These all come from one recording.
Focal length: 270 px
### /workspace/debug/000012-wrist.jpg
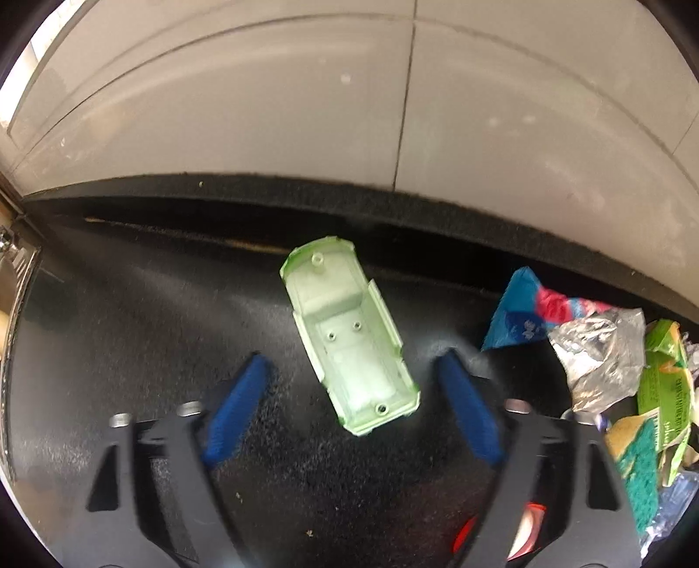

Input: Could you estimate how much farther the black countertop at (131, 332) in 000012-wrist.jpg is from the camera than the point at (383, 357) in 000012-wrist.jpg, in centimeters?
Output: 2.8 centimeters
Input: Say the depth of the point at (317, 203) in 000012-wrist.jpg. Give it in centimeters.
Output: 10.4 centimeters
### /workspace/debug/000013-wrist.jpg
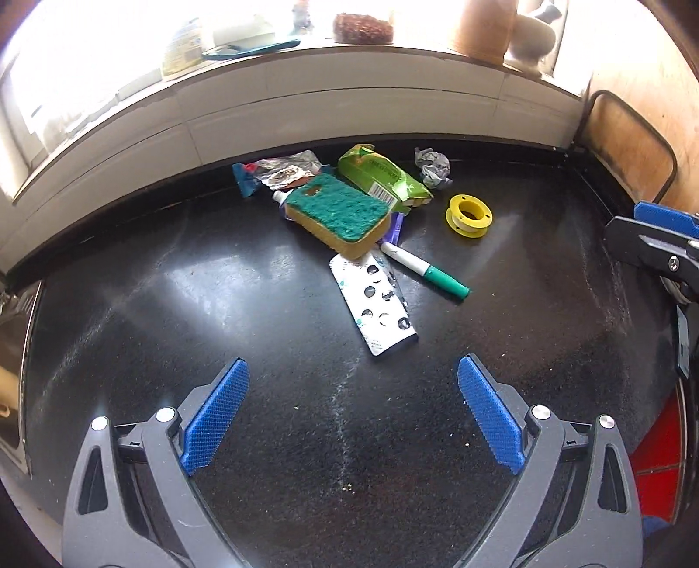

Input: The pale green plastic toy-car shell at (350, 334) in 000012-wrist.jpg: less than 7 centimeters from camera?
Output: no
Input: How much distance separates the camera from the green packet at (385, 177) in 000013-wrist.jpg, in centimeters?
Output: 29.9 centimeters
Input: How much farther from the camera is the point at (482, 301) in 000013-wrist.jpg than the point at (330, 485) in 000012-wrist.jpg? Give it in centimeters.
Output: 14.8 centimeters
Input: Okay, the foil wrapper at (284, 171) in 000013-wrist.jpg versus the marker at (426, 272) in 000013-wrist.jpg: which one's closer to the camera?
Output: the marker
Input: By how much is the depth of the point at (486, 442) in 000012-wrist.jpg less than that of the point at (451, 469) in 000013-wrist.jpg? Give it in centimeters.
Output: 10.6 centimeters
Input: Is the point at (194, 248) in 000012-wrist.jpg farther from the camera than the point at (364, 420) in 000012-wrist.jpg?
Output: yes
